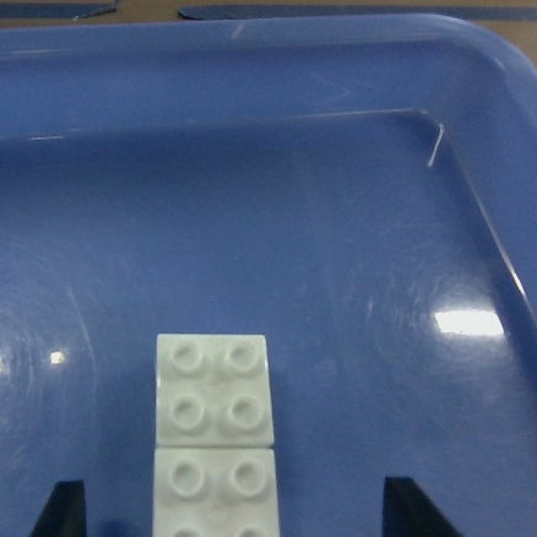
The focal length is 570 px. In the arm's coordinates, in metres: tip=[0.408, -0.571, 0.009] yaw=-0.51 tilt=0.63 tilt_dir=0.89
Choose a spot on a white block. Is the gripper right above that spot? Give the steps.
White block: pixel (216, 527)
Spot straight below the gripper: (232, 499)
Error right in the image ≈ -0.006 m
Error up in the image ≈ -0.009 m
Image right, in the arm's axes = (cos(yaw), sin(yaw)) = (cos(-0.51), sin(-0.51)) = (0.873, -0.488)
Image up, in the arm's axes = (-sin(yaw), cos(yaw)) = (0.488, 0.873)
Move = error right × image right + error up × image up = -0.006 × (0.873, -0.488) + (-0.009) × (0.488, 0.873) = (-0.010, -0.005) m
New position = tip + move = (0.408, -0.571) + (-0.010, -0.005) = (0.398, -0.576) m
Length of the move = √((-0.010)² + (-0.005)²) = 0.011 m
Lined up (within 0.02 m)? 0.011 < 0.02, so yes
